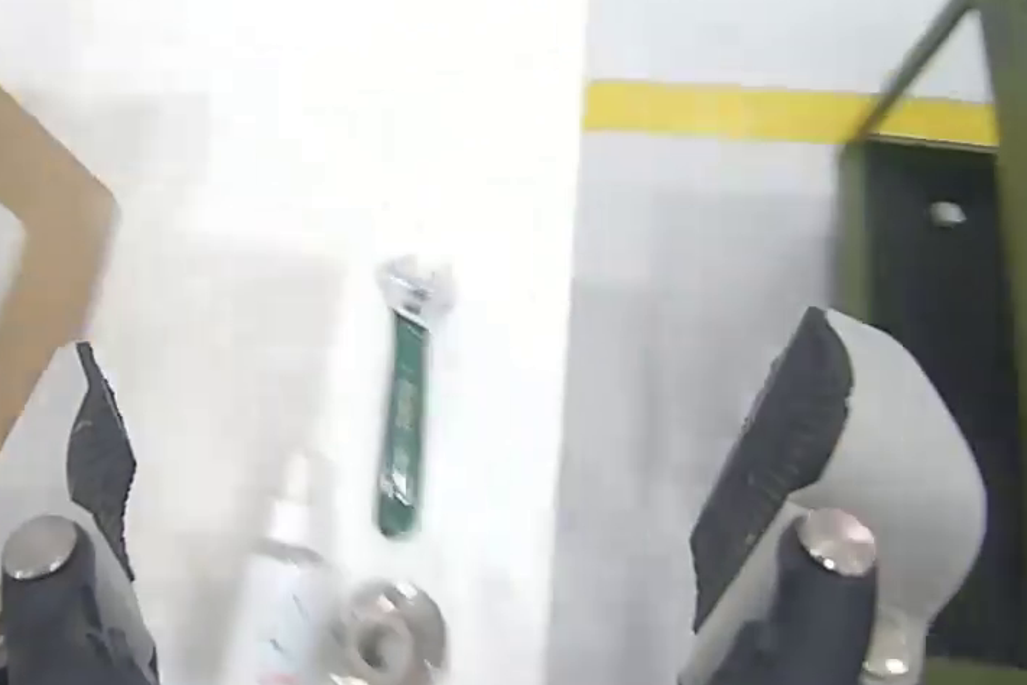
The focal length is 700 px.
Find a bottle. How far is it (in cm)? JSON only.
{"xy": [273, 646], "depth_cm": 32.5}
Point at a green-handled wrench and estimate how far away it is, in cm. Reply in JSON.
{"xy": [415, 291], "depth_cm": 36.9}
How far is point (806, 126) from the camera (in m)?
1.081
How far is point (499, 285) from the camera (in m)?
0.374
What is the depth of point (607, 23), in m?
1.190
